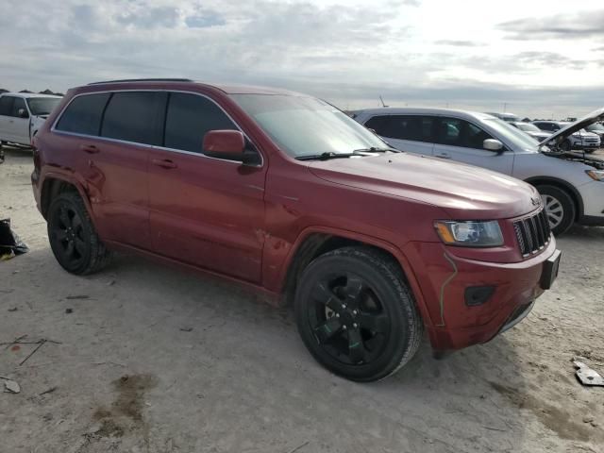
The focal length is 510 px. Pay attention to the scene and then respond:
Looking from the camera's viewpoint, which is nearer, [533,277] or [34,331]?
[533,277]

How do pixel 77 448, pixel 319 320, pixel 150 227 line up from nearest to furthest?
1. pixel 77 448
2. pixel 319 320
3. pixel 150 227

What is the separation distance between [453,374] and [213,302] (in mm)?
2002

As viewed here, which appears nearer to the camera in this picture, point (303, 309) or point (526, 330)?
point (303, 309)

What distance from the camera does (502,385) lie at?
3.21 m

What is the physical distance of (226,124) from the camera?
359 centimetres

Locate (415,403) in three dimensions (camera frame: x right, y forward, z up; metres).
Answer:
(0.67, 2.98, -1.04)

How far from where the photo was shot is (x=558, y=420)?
9.44ft

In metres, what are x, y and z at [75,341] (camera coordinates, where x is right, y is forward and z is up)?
(-1.58, 3.53, -0.80)

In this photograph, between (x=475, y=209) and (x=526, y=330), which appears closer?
(x=475, y=209)

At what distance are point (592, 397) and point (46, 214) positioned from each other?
15.7ft

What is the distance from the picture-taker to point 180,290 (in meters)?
4.52

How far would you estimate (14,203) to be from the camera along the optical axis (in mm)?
7930

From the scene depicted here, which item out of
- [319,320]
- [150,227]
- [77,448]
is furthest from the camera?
[150,227]

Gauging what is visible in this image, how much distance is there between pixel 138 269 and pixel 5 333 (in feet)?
5.05

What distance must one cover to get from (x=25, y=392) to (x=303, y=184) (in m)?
2.01

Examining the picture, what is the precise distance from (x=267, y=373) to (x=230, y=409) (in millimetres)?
439

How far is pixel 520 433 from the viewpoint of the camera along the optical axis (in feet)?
9.01

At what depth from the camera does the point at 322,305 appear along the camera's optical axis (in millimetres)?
3178

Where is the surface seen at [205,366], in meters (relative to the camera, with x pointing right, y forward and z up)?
(-0.62, 3.25, -0.90)

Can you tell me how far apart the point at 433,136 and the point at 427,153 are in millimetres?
280

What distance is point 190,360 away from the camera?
131 inches

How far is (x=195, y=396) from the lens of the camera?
2.91 metres
